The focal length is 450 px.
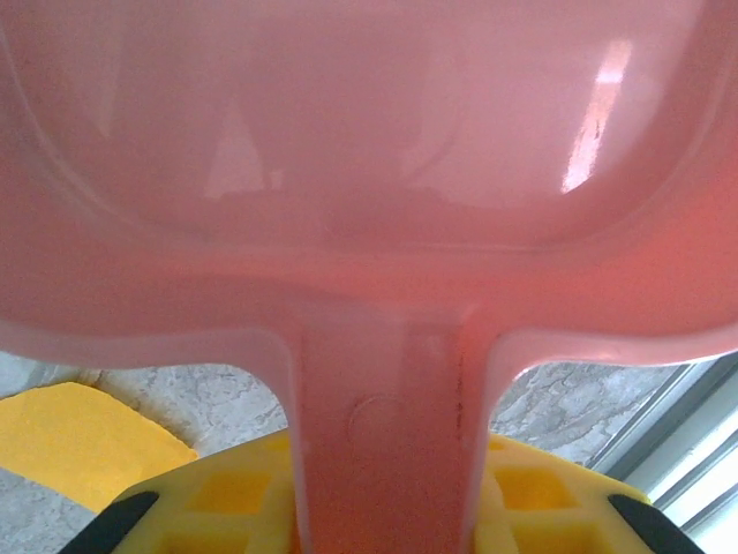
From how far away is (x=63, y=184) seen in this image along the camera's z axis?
8.1 centimetres

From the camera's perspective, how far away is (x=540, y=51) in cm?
8.1

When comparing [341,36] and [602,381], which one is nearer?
[341,36]

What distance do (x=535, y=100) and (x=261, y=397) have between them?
0.358 feet

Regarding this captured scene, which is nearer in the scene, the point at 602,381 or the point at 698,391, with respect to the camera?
the point at 602,381

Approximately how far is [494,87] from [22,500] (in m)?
0.194

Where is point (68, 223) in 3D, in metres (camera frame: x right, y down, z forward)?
(-0.053, -0.009, 0.078)

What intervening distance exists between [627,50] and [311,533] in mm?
96

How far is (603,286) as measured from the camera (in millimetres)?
72

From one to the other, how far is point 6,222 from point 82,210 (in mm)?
13

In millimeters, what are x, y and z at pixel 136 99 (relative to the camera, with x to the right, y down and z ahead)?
(-44, -33, 82)

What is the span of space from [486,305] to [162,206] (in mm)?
62

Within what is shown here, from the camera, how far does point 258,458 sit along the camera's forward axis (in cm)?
7.4

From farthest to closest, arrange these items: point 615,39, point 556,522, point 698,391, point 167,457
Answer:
point 698,391 > point 167,457 > point 615,39 > point 556,522

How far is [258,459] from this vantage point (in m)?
0.074

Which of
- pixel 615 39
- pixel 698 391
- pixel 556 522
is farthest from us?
pixel 698 391

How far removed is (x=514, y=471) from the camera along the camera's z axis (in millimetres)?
72

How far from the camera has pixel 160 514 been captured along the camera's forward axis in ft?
0.198

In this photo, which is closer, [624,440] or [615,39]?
[615,39]

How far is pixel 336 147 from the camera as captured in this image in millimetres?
84

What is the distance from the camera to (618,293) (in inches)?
2.77

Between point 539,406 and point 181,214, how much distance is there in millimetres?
128

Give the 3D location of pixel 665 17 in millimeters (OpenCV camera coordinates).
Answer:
(52, -46, 80)
